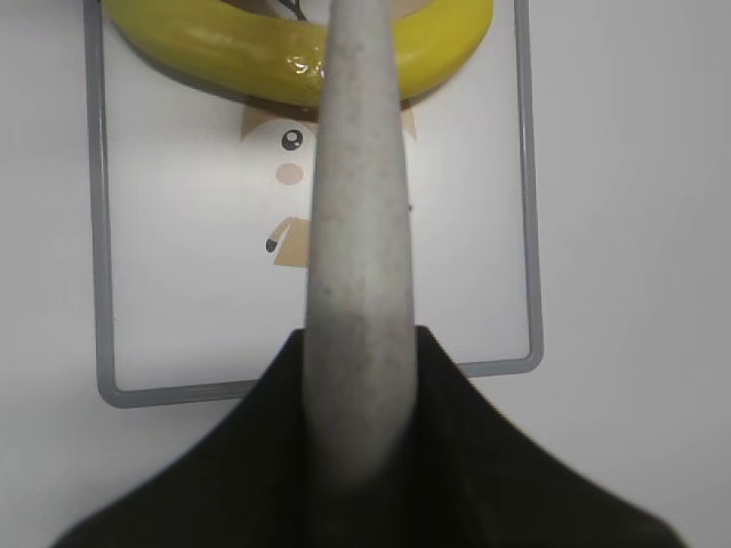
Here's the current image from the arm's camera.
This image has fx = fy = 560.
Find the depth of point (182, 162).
about 10.8 in

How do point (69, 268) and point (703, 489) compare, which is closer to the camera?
point (69, 268)

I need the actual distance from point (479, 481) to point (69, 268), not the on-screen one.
about 10.1 in

